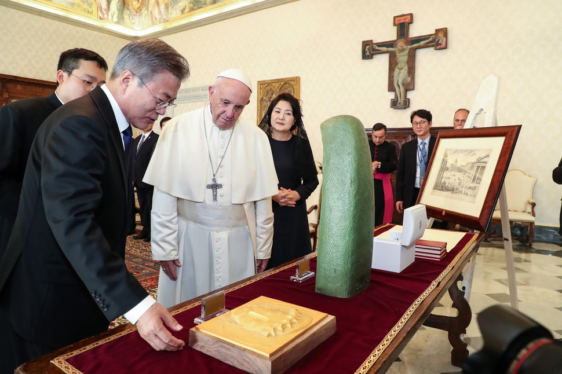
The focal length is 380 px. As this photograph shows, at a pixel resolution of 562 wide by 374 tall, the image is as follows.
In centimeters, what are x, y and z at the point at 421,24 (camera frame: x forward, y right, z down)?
(792, 293, -340)

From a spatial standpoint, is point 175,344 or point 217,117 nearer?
point 175,344

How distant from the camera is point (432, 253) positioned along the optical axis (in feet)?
7.06

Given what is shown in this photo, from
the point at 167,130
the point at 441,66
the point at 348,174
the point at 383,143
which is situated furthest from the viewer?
the point at 441,66

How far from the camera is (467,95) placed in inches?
297

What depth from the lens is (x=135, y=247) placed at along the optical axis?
21.1 feet

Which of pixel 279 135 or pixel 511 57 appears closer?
pixel 279 135

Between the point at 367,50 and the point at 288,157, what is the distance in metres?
6.28

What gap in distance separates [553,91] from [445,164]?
17.2ft

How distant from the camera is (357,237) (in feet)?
4.99

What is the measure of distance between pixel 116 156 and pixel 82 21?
1260 cm

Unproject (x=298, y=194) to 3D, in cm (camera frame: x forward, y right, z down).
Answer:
(312, 14, 6)

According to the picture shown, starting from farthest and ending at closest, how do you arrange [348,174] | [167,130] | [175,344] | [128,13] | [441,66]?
[128,13]
[441,66]
[167,130]
[348,174]
[175,344]

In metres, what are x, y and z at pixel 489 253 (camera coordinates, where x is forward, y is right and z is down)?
(6.18, 3.39, 1.09)

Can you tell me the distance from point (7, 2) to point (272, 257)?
1145 centimetres

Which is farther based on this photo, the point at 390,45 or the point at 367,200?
the point at 390,45

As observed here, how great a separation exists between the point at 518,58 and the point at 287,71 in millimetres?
5157

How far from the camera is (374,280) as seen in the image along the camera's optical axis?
1761 mm

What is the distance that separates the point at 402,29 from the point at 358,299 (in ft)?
25.9

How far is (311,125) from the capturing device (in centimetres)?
963

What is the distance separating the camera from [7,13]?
1017 centimetres

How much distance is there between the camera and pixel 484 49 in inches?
288

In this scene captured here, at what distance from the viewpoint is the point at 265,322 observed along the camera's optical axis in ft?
3.68
